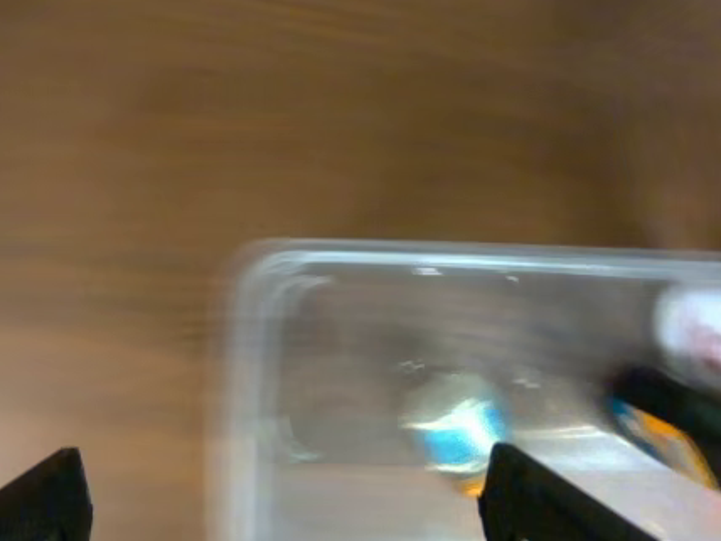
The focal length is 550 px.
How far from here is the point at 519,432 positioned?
317 millimetres

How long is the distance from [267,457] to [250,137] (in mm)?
172

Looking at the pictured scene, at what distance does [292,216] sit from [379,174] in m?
0.052

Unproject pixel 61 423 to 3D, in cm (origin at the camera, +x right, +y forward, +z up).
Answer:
(-15.7, 26.8, -8.1)

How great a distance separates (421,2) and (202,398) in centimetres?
24.2

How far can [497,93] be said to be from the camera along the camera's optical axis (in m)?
0.310

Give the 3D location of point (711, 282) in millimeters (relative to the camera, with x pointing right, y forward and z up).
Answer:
(198, 336, -7)

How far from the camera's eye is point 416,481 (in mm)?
307

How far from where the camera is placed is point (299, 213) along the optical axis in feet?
0.953

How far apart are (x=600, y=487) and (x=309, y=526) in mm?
168

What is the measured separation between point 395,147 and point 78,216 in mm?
171

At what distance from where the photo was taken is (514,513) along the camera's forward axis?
8.6cm

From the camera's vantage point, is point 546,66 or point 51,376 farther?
point 546,66

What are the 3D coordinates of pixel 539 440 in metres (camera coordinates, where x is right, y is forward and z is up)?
(0.100, 0.320, -0.096)

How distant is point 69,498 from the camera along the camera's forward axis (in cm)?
8.2

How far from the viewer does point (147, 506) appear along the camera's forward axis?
278 mm

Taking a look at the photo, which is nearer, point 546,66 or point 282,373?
point 282,373

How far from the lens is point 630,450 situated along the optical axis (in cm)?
33.1

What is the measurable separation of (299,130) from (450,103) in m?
0.084

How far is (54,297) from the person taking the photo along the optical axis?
0.266 meters

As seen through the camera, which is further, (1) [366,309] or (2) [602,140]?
(2) [602,140]

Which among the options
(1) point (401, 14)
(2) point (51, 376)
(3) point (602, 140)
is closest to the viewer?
(2) point (51, 376)

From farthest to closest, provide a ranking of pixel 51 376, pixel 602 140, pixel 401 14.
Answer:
pixel 602 140 → pixel 401 14 → pixel 51 376
